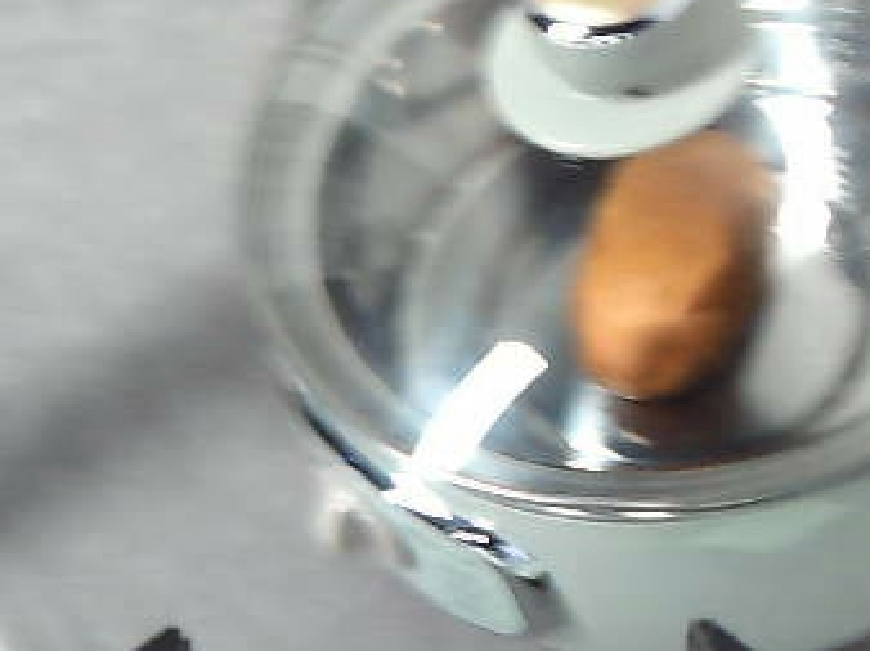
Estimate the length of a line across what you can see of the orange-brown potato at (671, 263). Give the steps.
True size ~ 5.6 cm
Edge pixels: (588, 242), (763, 288)
Size in the image = sqrt((763 - 588)**2 + (288 - 242)**2) = 181 px
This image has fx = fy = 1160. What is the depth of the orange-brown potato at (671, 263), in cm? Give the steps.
Distance = focal length * true size / size in the image = 1160 * 5.6 / 181 = 35.9 cm
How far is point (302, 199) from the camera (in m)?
0.364
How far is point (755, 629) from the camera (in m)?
0.325
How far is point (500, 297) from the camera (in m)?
0.431
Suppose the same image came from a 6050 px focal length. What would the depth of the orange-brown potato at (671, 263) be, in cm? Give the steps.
Distance = focal length * true size / size in the image = 6050 * 5.6 / 181 = 187.2 cm
